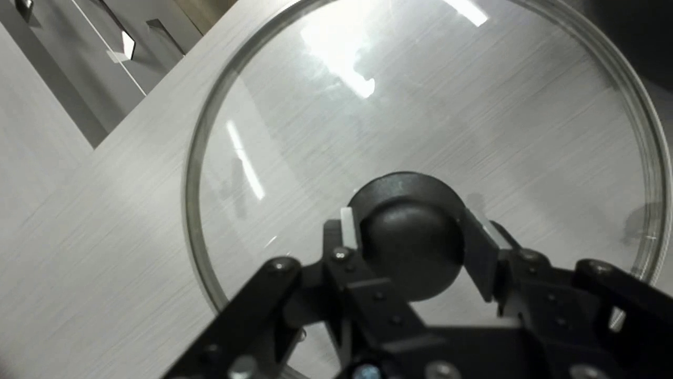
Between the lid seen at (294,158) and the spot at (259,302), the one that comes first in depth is the spot at (259,302).
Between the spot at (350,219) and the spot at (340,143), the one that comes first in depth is the spot at (350,219).
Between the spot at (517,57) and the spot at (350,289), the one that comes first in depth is the spot at (350,289).
